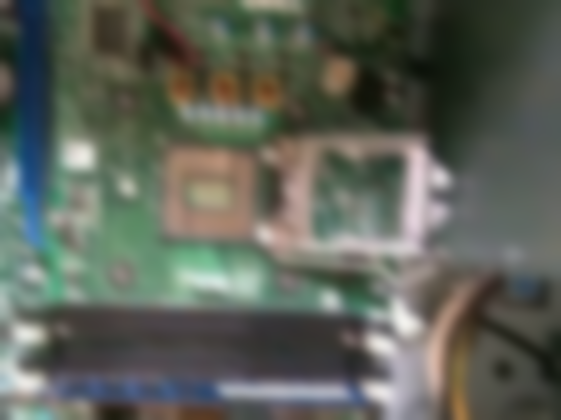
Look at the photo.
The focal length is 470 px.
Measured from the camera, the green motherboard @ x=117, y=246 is 8 inches away.
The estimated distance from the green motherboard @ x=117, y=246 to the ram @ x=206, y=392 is 3 inches.
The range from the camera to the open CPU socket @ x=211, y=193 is 8 inches.
